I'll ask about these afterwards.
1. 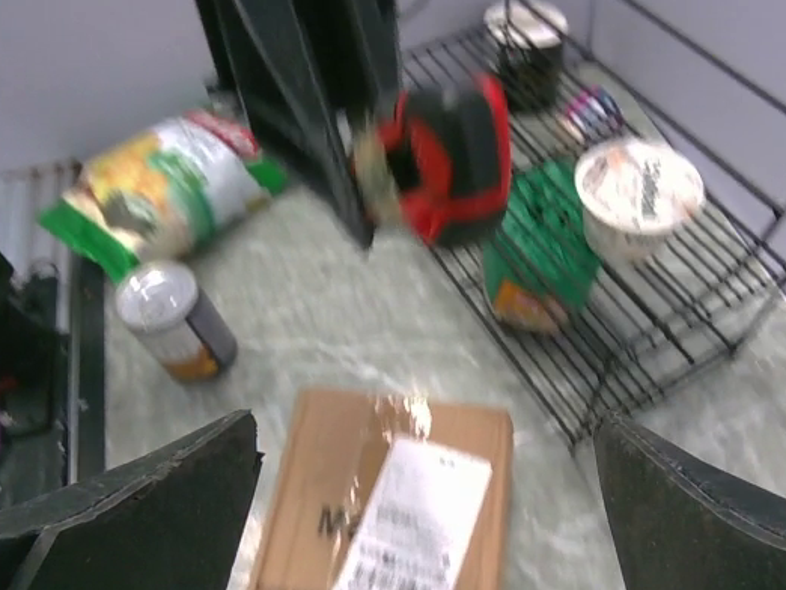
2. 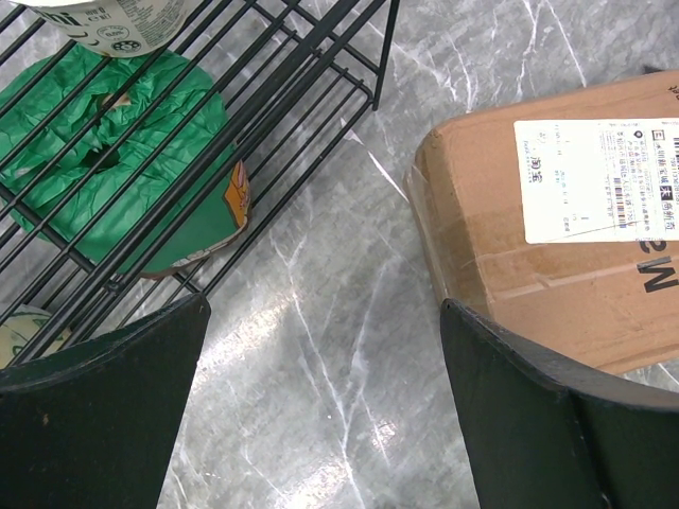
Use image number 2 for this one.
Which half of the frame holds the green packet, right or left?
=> left
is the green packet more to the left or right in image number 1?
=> right
